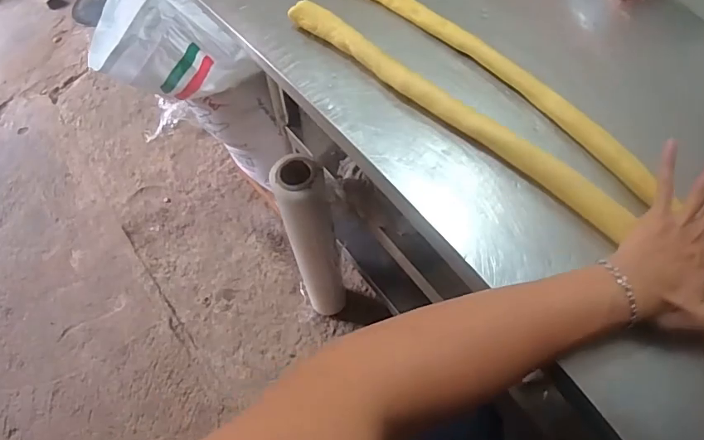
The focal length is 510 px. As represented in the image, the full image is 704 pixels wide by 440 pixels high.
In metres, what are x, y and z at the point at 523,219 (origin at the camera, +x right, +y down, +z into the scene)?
(0.161, -0.001, 0.459)

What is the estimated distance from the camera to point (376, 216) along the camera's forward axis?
0.835 m

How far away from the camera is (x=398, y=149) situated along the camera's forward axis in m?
0.509

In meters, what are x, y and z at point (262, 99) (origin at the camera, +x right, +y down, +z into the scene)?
(-0.175, -0.238, 0.978)

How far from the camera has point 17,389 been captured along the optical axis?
1096 mm

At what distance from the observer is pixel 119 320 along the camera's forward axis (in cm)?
122.7

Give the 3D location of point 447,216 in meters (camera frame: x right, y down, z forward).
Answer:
(0.089, -0.004, 0.470)

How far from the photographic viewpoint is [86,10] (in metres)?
1.969

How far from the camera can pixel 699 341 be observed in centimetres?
37.7

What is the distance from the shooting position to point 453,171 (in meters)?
0.490

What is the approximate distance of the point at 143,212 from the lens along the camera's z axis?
1394 mm

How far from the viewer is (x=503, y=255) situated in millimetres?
446
